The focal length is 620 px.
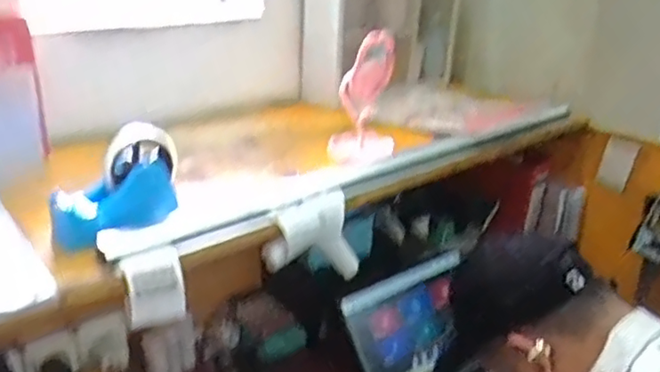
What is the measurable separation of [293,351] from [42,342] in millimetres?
441

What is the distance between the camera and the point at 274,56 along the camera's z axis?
3.946 feet

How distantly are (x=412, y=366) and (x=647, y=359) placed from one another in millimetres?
478

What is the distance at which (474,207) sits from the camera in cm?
122.3

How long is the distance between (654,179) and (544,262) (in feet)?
1.69

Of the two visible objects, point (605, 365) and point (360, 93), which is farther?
point (360, 93)

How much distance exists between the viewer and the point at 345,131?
1.01 meters

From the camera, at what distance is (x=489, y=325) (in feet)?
2.87

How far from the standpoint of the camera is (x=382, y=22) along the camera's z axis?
1.27m

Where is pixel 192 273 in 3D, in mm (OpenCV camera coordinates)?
(-263, 168, 1187)

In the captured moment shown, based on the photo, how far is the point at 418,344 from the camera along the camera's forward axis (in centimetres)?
113.1

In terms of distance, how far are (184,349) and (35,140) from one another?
501 mm

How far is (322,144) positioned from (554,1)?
22.36 inches

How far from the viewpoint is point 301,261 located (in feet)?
4.04

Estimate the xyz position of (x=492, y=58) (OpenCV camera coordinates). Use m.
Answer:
(0.381, -0.299, 1.455)

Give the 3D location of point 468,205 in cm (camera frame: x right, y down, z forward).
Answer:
(27.1, 3.8, 121.8)

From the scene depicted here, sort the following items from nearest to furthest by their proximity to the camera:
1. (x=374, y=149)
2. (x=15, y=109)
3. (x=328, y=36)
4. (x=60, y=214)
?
(x=60, y=214), (x=15, y=109), (x=374, y=149), (x=328, y=36)

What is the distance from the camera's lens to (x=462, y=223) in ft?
4.09

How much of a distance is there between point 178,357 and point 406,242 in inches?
19.75

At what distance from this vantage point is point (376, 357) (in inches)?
42.16

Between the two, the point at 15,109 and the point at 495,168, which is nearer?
the point at 15,109

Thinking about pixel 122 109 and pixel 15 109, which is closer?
pixel 15 109

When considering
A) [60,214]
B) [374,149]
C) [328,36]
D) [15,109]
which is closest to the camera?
[60,214]
